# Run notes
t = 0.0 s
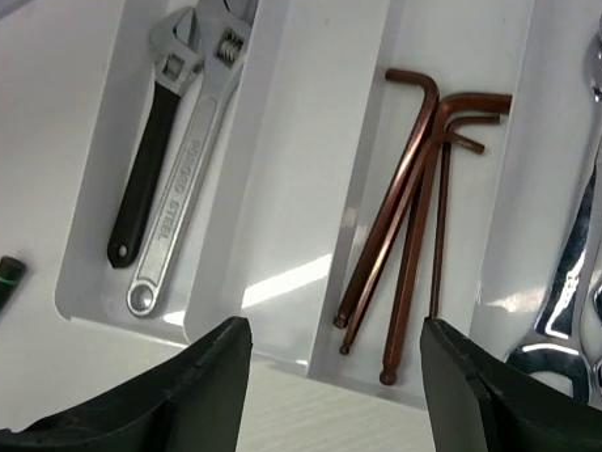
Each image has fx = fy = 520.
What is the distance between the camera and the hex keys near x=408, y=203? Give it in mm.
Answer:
Roughly 297mm
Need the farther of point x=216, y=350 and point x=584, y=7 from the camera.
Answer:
Point x=584, y=7
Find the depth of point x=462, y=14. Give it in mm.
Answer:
Roughly 317mm
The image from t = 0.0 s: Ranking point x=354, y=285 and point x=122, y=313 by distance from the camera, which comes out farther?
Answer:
Point x=122, y=313
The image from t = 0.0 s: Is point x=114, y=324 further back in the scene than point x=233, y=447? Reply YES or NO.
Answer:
YES
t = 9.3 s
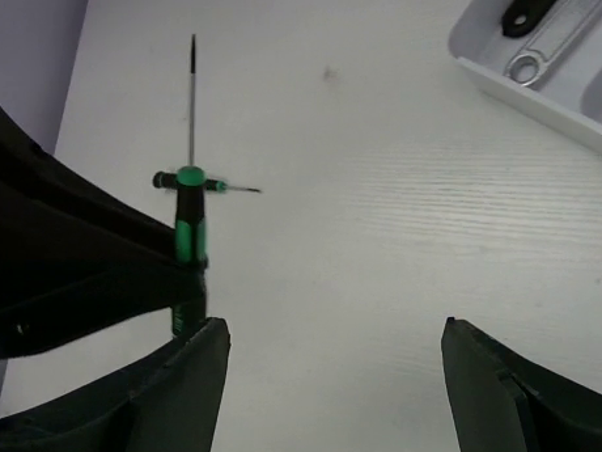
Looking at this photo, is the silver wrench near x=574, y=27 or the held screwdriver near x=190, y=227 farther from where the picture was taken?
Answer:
The silver wrench
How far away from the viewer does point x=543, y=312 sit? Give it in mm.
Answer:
Roughly 292mm
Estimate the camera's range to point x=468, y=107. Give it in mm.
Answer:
Roughly 354mm
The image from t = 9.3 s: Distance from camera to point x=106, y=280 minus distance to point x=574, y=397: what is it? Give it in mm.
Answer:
Roughly 129mm
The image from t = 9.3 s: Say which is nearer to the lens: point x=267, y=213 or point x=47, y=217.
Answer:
Point x=47, y=217
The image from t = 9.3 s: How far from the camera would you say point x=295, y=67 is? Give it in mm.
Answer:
Roughly 474mm
